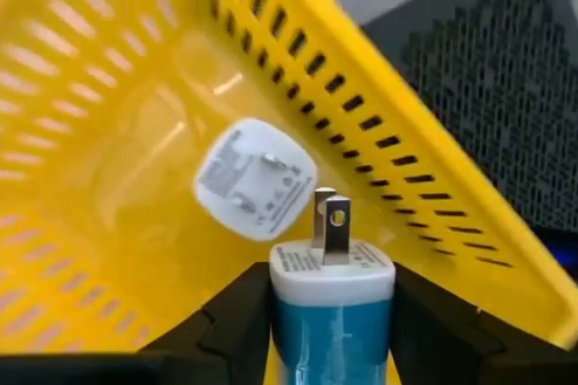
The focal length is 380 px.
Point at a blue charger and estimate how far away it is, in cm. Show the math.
Location: (330, 322)
Edge pixels: (273, 304), (393, 297)
Apparent size = sqrt((393 - 273)^2 + (304 - 297)^2) = 120 px
True size: about 2.7 cm
Depth = focal length * true size / apparent size = 380 * 2.7 / 120 = 8.6 cm
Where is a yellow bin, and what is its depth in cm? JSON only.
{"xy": [88, 176], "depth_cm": 13.1}
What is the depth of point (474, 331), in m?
0.066
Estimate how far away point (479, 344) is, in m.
0.062
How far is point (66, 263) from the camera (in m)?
0.131
